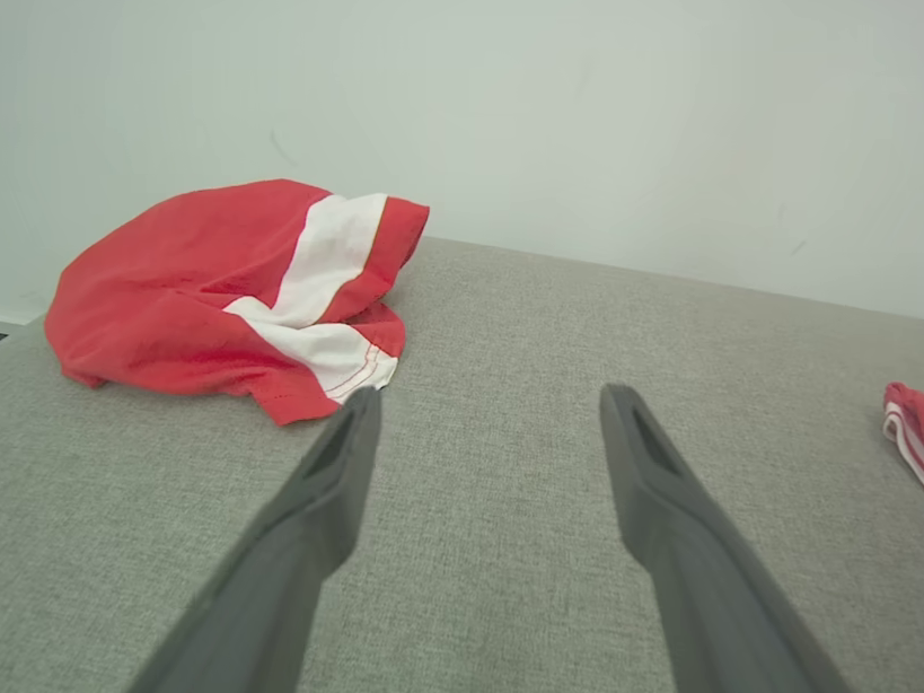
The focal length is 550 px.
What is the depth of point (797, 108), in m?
0.522
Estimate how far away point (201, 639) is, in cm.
6.1
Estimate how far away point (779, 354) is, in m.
0.339
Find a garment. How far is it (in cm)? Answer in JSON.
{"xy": [216, 300], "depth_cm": 26.1}
